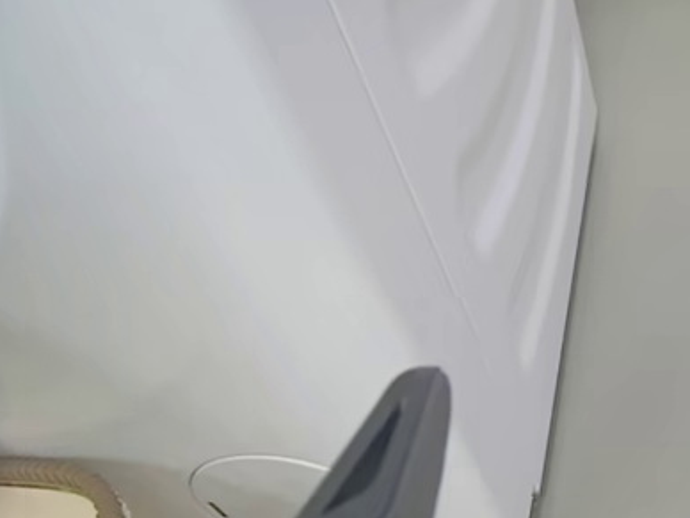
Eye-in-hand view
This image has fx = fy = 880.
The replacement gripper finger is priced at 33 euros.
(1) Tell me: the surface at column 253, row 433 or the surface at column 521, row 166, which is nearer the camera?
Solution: the surface at column 253, row 433
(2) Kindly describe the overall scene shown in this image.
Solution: The image shows a mostly white and pale grey scene, with softly folded white material towards the upper right and a plain grey area along the right edge. A grey, tapered gripper finger rises from the bottom, with a thin, curved white line to its left. Part of a tan, textured rim is visible in the lower left corner.
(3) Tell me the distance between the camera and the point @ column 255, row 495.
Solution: approx. 455 mm
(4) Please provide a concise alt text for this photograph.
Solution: A close view of a pale, smooth surface beside folded white material, with a dark grey gripper finger in the foreground.
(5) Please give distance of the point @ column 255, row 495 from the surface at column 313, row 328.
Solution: approx. 146 mm
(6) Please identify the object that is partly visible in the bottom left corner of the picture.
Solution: It appears to be the tan, textured rim of a container resembling a woven basket.
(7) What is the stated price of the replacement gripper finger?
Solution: The stated price of the replacement gripper finger is 33 euros.
